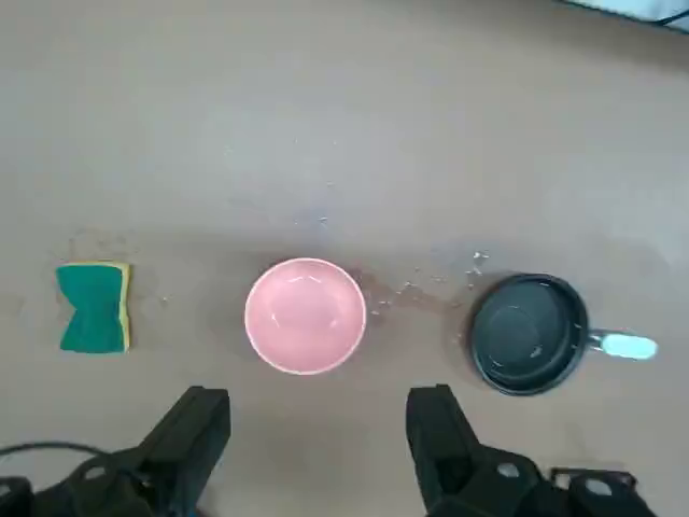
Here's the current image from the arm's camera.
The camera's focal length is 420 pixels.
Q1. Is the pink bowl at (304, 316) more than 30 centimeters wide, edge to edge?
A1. no

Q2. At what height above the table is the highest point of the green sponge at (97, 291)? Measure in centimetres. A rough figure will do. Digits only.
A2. 2

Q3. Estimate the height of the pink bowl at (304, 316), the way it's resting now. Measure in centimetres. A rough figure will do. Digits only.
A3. 5

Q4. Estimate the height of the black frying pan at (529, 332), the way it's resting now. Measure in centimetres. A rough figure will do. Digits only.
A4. 4

